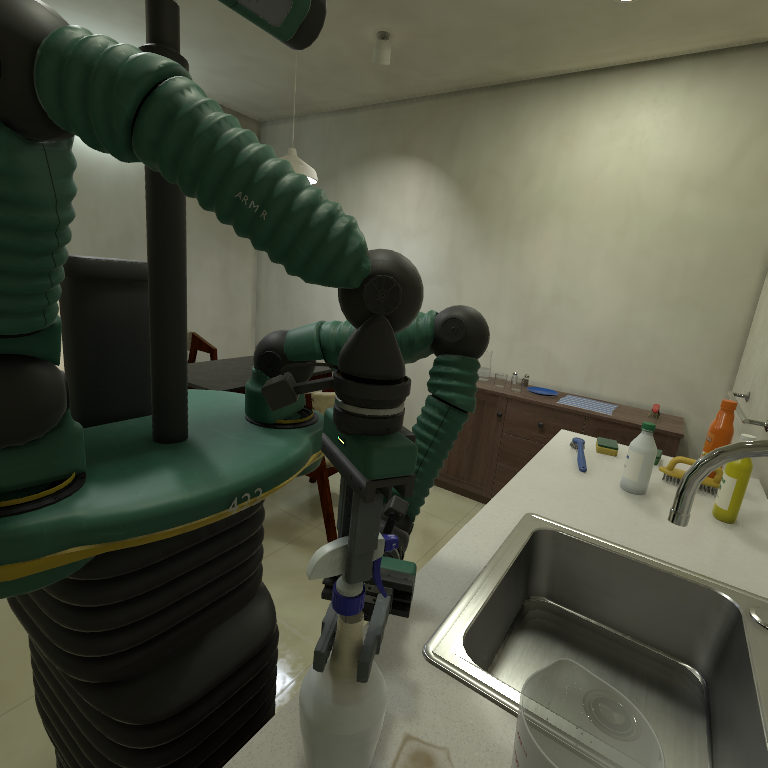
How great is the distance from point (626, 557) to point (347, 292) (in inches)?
35.31

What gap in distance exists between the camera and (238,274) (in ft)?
14.091

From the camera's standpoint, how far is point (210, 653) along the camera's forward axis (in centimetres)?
67.0

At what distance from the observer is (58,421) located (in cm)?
48.0

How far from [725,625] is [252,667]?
0.855 meters

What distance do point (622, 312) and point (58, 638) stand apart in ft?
9.659

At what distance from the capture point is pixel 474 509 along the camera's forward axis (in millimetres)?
2890

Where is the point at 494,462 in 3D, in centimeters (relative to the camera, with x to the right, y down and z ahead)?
(72.4, 51.4, 285.3)

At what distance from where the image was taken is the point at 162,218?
1.854 ft

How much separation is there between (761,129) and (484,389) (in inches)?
76.32

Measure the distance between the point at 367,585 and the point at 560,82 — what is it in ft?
10.582

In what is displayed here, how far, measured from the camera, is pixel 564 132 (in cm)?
272.3

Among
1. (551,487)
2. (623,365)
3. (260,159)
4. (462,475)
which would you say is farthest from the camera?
(462,475)

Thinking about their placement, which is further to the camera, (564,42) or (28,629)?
(564,42)

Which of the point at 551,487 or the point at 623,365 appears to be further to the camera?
the point at 623,365

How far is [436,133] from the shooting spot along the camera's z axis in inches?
125.54

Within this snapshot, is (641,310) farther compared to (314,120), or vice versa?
(314,120)

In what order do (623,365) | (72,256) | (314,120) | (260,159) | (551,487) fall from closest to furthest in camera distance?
(260,159), (72,256), (551,487), (623,365), (314,120)

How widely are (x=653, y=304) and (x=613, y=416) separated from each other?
741 millimetres

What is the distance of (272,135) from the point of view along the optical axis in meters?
4.085

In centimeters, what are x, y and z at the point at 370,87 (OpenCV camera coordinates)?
(-9.8, -214.2, 314.6)

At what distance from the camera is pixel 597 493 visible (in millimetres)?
1200

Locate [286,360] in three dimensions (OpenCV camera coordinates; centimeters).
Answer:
(-16.3, -3.9, 72.8)
